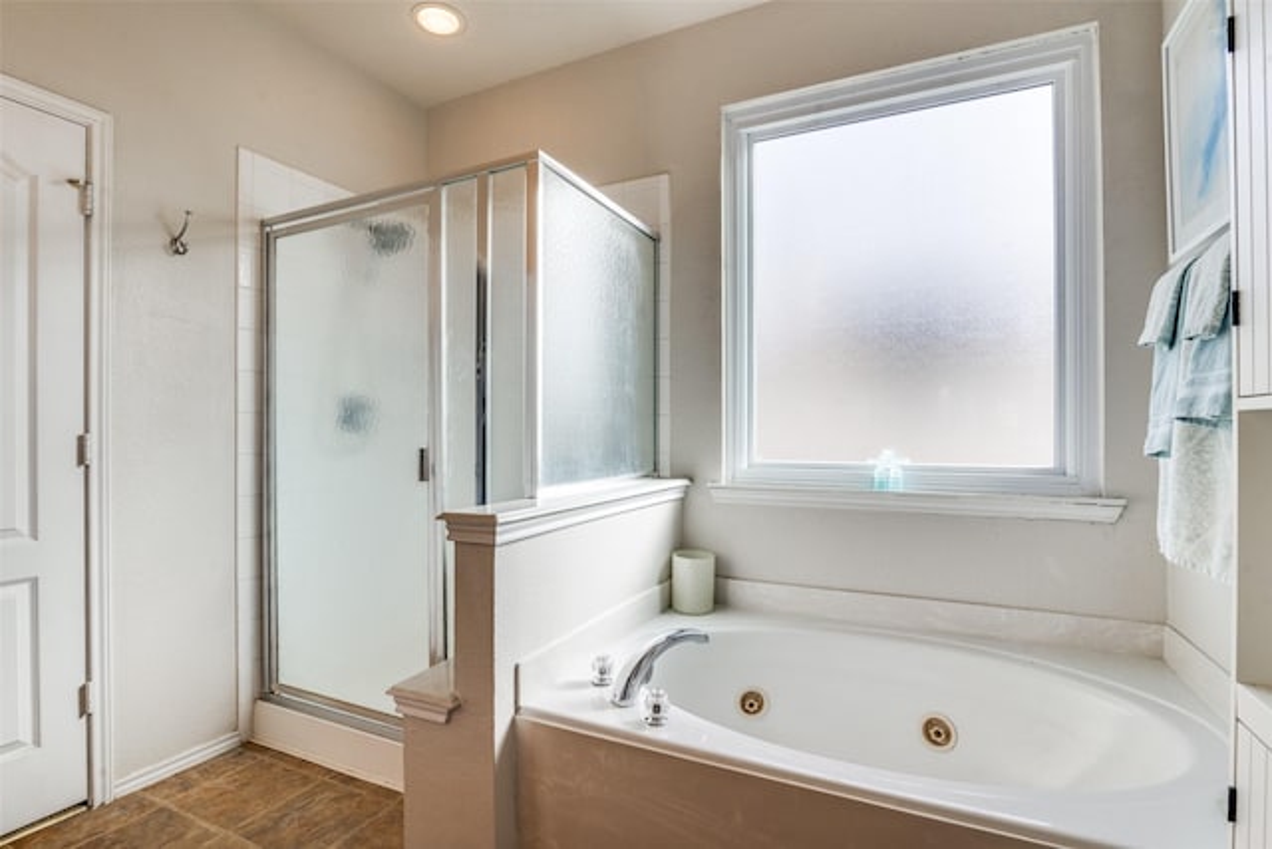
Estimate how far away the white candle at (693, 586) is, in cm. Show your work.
Edge pixels: (693, 549), (693, 615)
Real size ≈ 22.2 cm
Size in the image = 615 - 549 = 66 px
Focal length ≈ 630 px
Depth = focal length · real size / size in the image = 630 · 22.2 / 66 = 211.9 cm
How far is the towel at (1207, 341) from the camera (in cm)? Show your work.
Edge pixels: (1215, 239), (1215, 424)
Real size ≈ 32.1 cm
Size in the image = 424 - 239 = 185 px
Depth = focal length · real size / size in the image = 630 · 32.1 / 185 = 109.3 cm
